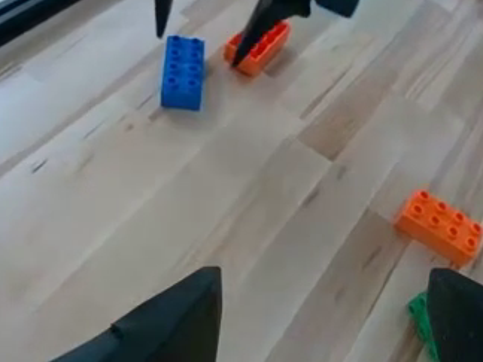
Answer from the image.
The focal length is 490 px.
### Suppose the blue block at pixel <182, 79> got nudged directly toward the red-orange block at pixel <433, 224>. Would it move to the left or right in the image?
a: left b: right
b

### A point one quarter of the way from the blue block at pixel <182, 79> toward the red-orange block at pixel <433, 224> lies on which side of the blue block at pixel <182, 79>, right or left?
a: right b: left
a

